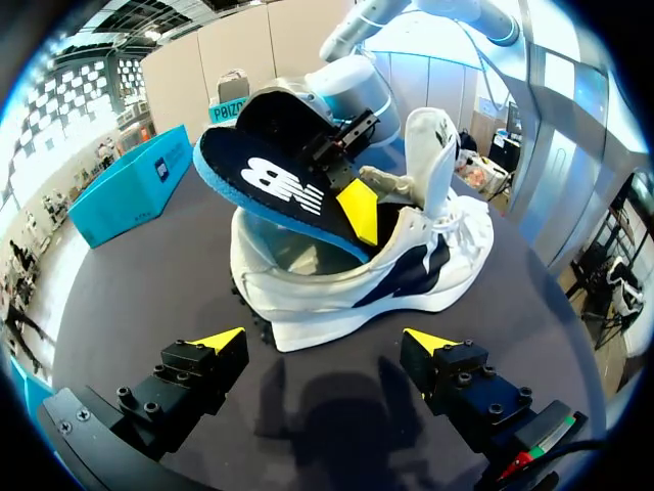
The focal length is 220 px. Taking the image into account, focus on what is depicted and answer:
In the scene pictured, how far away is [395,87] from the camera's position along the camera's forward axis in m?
1.652

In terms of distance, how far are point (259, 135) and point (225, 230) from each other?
0.619 feet

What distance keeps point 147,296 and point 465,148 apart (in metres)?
2.761

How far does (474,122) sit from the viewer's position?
1.891m

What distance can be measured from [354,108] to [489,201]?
2110 mm

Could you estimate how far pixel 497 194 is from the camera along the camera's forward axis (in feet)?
5.462

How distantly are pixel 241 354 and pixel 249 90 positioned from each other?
189.5cm

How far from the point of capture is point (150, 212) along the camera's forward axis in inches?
13.85

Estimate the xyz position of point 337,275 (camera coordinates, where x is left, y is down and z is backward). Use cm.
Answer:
(-0.8, 1.5, -13.2)

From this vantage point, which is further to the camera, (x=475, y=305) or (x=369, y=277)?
(x=475, y=305)

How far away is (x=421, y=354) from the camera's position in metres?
0.085

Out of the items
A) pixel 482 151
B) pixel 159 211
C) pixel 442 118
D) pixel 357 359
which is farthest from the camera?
pixel 482 151

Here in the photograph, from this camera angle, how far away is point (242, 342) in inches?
3.75

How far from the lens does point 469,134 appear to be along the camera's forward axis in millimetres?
2013

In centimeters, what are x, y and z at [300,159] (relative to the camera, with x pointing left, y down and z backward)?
(2.2, -8.2, -18.1)

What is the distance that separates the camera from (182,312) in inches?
8.29

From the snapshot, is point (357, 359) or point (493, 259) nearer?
point (357, 359)

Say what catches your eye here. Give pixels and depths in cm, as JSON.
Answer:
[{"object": "insole", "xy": [275, 184], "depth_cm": 9.6}, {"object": "shoe", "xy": [359, 276], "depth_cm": 13.1}]
